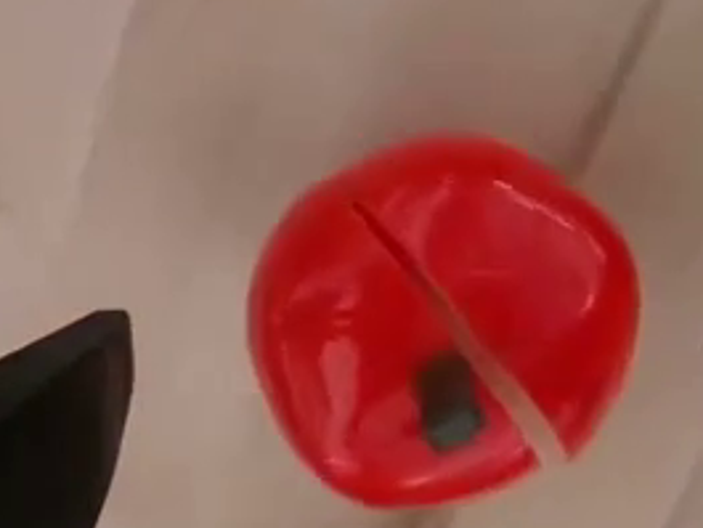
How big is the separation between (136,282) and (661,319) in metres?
0.111

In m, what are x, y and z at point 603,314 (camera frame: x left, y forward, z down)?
(-0.038, 0.129, 0.007)

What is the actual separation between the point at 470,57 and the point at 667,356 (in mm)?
75

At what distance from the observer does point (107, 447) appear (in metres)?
0.100

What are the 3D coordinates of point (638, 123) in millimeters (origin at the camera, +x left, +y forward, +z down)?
(-56, 165, -27)

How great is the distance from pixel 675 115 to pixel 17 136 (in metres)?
0.133

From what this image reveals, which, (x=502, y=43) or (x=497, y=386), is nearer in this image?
(x=497, y=386)

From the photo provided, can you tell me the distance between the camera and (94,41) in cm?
17.0

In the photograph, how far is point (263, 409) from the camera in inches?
7.58

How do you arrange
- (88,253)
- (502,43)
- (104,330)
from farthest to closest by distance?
(88,253) → (502,43) → (104,330)

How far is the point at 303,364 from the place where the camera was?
129mm

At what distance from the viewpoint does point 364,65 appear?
16.6 cm

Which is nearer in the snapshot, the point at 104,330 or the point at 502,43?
the point at 104,330

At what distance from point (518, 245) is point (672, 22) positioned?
0.213 feet

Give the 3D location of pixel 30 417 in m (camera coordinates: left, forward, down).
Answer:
(0.030, 0.081, 0.014)

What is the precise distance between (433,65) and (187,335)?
78mm

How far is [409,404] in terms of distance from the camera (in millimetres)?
125

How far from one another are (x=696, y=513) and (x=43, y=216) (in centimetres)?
15.5

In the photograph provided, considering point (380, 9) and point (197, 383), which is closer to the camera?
point (380, 9)

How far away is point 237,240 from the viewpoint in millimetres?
181

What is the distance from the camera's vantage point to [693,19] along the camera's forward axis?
158 millimetres

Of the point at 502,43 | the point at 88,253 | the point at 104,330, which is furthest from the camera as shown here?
the point at 88,253

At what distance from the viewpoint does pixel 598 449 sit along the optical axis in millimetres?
189
